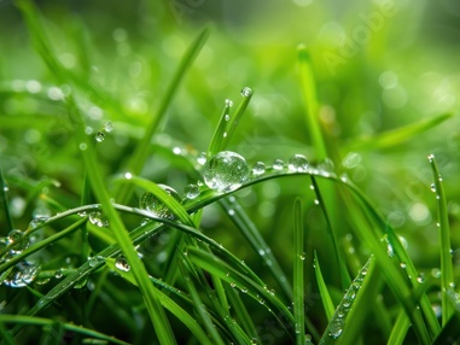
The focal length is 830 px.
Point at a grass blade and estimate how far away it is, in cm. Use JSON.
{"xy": [443, 243], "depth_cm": 8.9}
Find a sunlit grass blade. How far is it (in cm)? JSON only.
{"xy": [159, 115], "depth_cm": 11.1}
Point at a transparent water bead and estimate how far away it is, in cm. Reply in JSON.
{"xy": [226, 171], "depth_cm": 9.3}
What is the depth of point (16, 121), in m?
0.140
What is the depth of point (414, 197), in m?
0.133
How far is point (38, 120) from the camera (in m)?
0.140
